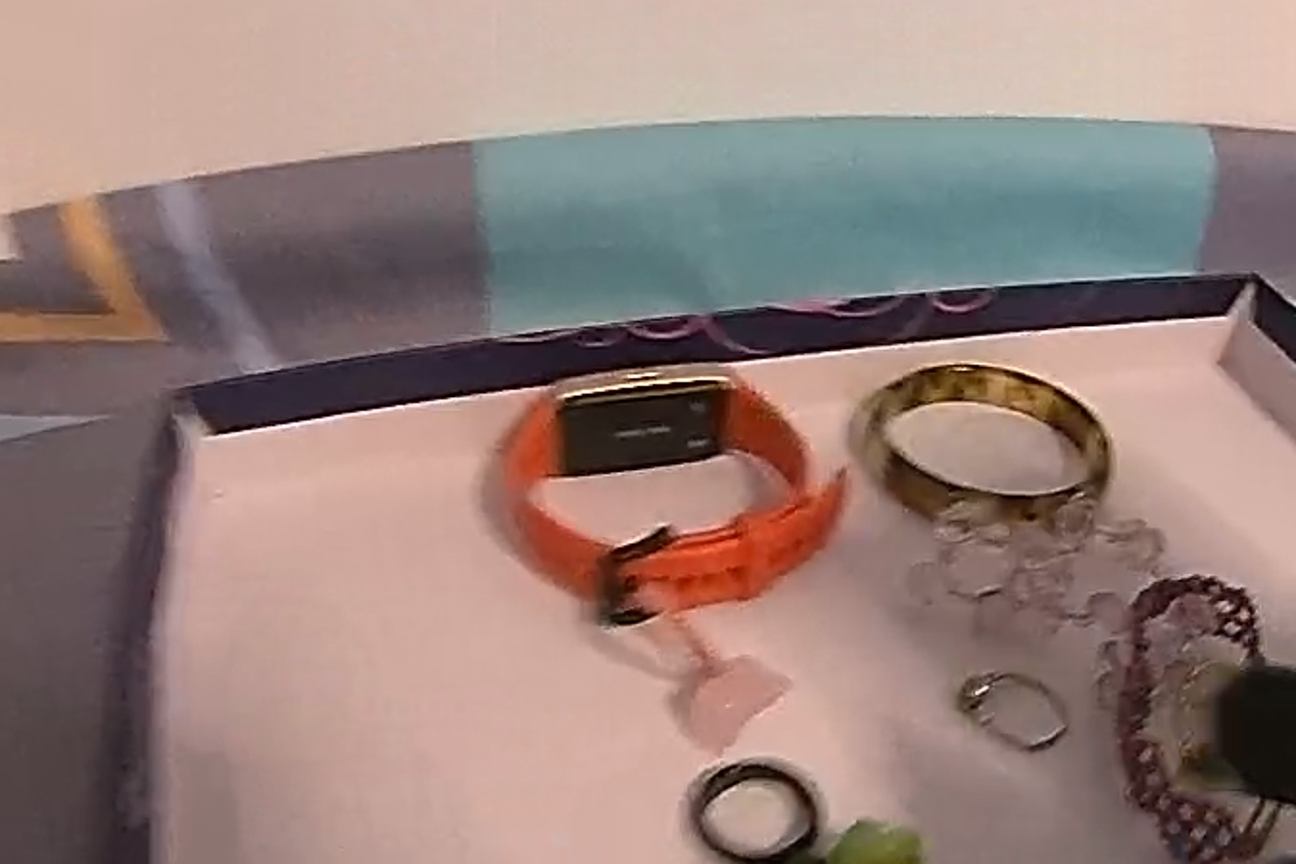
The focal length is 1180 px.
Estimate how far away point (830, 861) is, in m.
0.189
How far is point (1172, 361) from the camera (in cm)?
33.3
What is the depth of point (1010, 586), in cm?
25.4
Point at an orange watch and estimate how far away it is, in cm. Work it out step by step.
Position in the image: (646, 419)
Opposite edges: (511, 524), (811, 459)
Size in the image = sqrt((811 - 511)^2 + (524 - 459)^2) = 307 px
Real size ≈ 6.8 cm
Distance from the camera = focal length * real size / size in the image = 1180 * 6.8 / 307 = 26.1 cm
